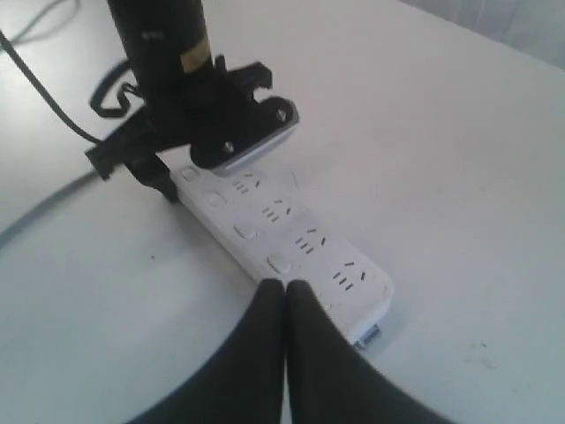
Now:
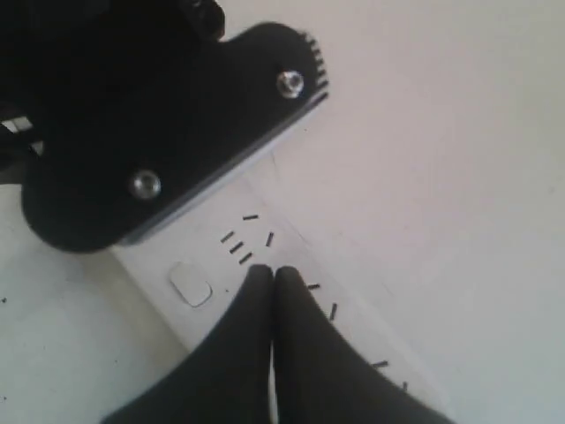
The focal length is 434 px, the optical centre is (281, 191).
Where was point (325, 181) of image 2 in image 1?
[324, 184]
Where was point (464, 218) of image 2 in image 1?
[409, 200]
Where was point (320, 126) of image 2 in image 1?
[321, 157]
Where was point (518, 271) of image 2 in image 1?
[442, 226]
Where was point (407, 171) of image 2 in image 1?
[374, 177]
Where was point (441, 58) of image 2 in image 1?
[397, 119]
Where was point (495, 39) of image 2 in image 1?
[433, 106]
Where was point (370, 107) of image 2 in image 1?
[351, 146]
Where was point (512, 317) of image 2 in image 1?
[437, 248]
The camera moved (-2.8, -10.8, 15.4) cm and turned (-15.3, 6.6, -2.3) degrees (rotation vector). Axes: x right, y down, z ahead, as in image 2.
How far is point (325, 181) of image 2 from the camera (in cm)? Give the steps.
In image 1: (324, 184)
Lens distortion: small
Without the rotation = (324, 184) rotated by (15.3, -6.6, 2.3) degrees = (277, 66)
Disparity in y = 66 - 181 = -115 px
Pixels from centre = 66 - 191 = -125 px
Depth = (focal length × move down - pixels from centre × move ahead) / disparity = (434 × (-10.8) - (-125) × 15.4) / (-115) = (-4687.2 - (-1925)) / (-115) = -2762.2 / (-115) = 24.0 cm
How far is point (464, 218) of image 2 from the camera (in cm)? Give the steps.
In image 1: (409, 200)
Lens distortion: small
Without the rotation = (409, 200) rotated by (15.3, -6.6, 2.3) degrees = (361, 87)
Disparity in y = 87 - 218 = -131 px
Pixels from centre = 87 - 191 = -104 px
Depth = (focal length × move down - pixels from centre × move ahead) / disparity = (434 × (-10.8) - (-104) × 15.4) / (-131) = (-4687.2 - (-1601.6)) / (-131) = -3085.6 / (-131) = 23.6 cm
